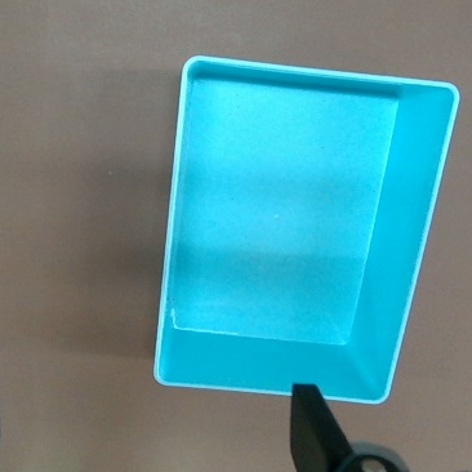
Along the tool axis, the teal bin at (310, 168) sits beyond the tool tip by 39 centimeters.
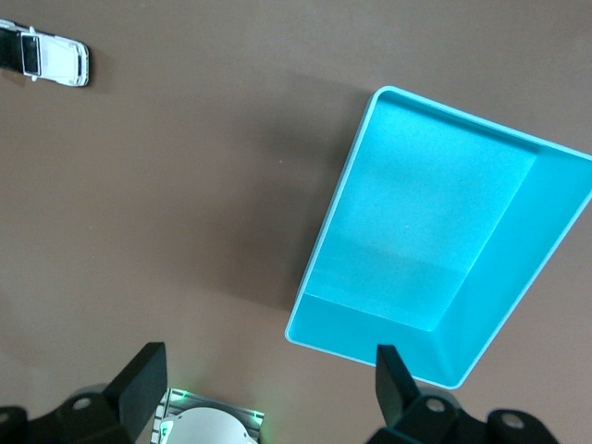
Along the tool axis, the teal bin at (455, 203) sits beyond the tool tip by 31 centimeters.
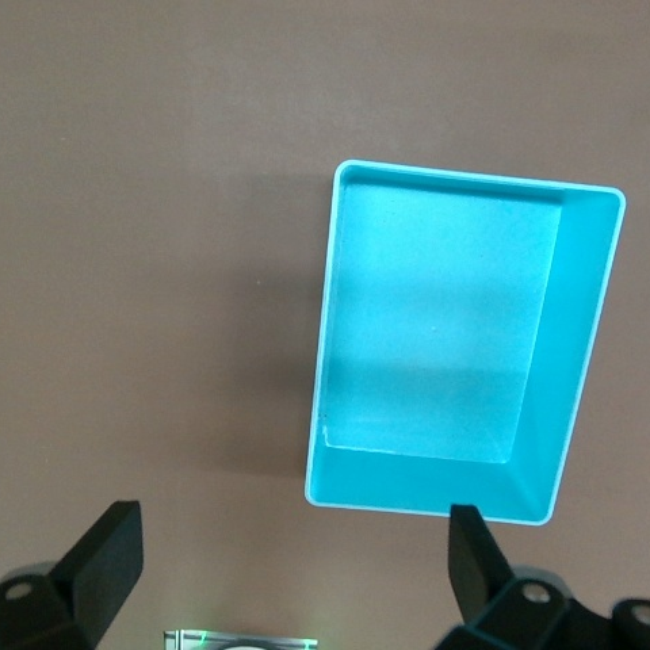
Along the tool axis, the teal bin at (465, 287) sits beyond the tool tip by 39 centimeters.
